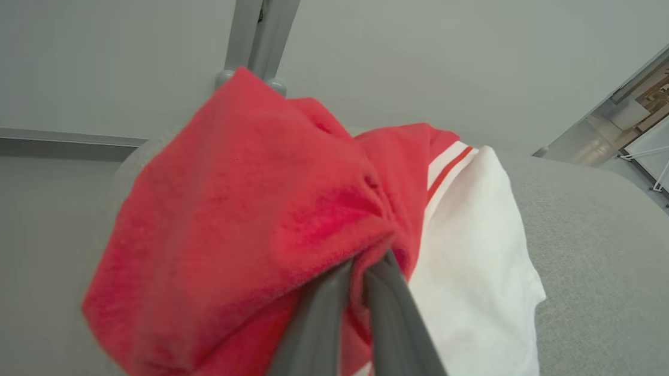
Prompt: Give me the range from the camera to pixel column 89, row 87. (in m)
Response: 0.374 m

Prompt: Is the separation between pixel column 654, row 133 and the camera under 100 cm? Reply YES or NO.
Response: NO

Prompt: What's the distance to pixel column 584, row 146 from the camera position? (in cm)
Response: 233.7 cm

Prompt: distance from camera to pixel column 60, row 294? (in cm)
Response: 32.8 cm

